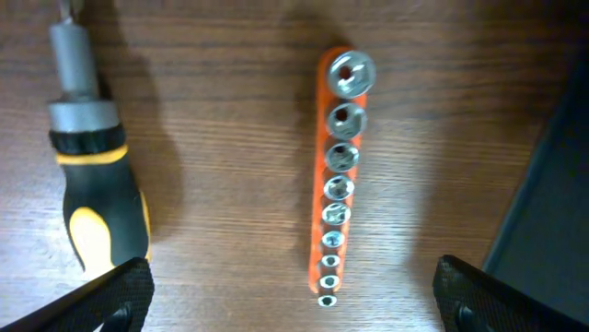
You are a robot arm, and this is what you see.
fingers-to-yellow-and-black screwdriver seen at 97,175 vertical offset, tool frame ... Up: 20 millimetres
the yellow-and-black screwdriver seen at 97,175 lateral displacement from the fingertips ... Left: 74 millimetres
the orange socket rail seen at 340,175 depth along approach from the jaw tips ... 35 millimetres
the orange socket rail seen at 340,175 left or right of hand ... Right
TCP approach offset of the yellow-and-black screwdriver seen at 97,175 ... 29 millimetres
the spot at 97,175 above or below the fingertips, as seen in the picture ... Above
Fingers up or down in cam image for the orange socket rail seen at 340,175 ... Up
